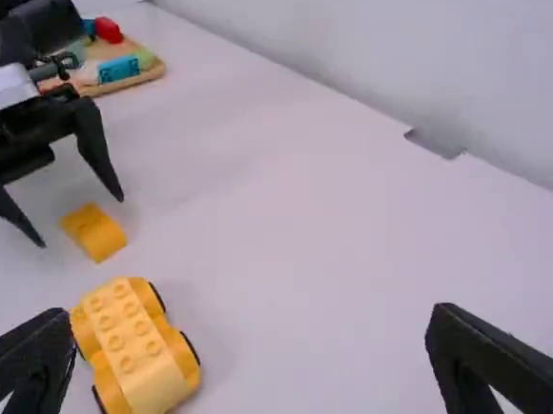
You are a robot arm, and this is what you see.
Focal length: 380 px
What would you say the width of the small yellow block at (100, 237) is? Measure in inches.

Around 1.3 in, I'd say.

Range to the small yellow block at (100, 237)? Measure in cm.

Depth: 31.4 cm.

